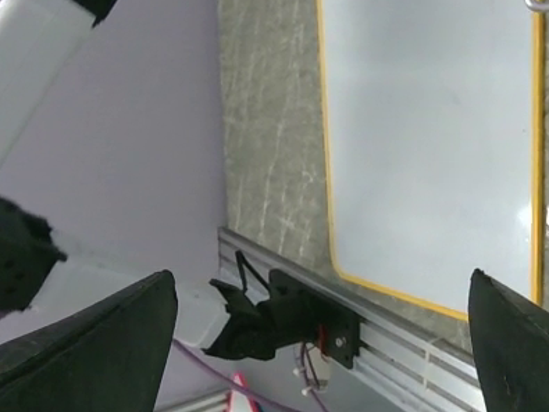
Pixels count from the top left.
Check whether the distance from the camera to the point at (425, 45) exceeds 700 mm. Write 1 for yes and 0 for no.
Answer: 0
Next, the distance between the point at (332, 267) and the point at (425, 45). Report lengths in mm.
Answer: 287
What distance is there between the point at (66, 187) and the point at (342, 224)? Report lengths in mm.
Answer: 432
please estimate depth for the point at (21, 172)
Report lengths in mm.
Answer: 795
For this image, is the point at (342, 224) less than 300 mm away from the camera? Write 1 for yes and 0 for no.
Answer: 0
